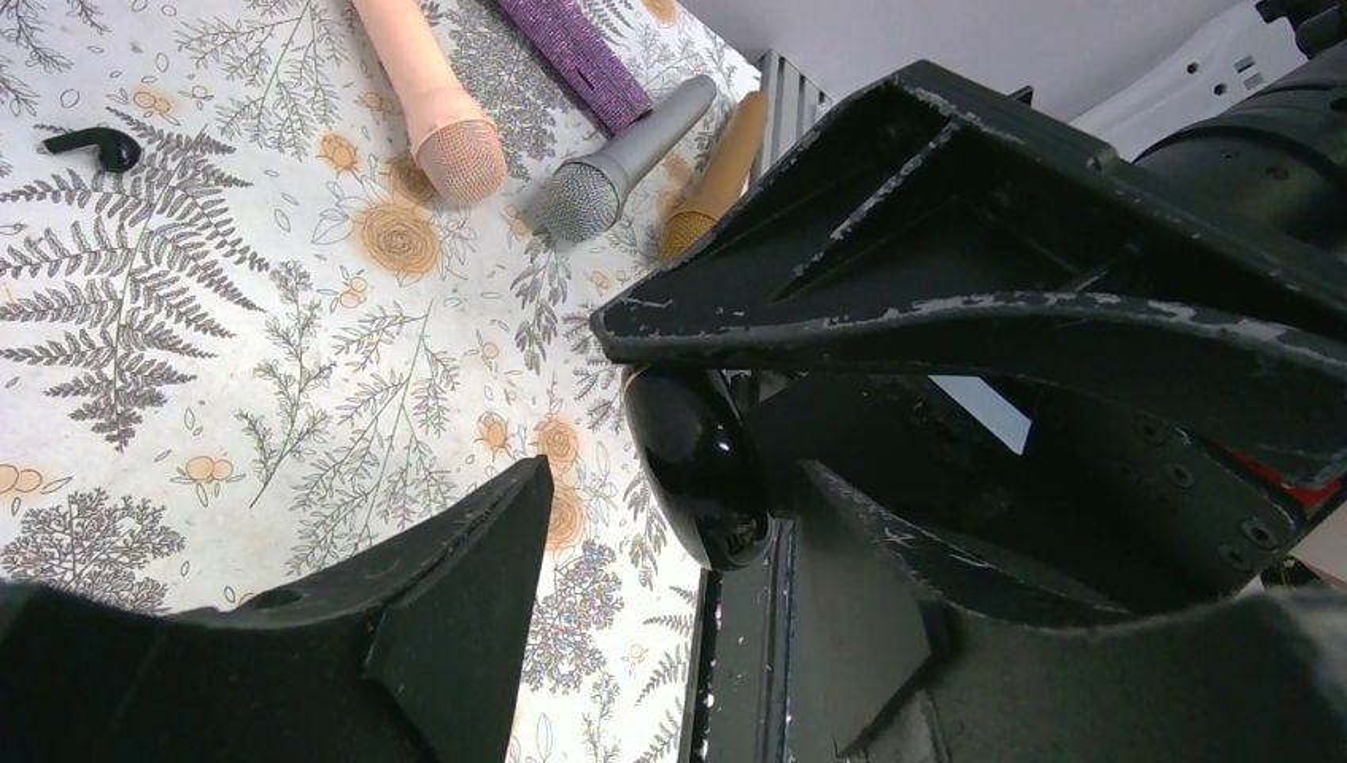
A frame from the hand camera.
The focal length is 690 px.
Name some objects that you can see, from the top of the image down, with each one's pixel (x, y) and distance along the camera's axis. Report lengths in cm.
- purple glitter microphone: [588, 65], 47.4 cm
- pink microphone: [456, 143], 36.9 cm
- small black plastic part: [118, 151], 29.4 cm
- gray microphone: [586, 196], 41.5 cm

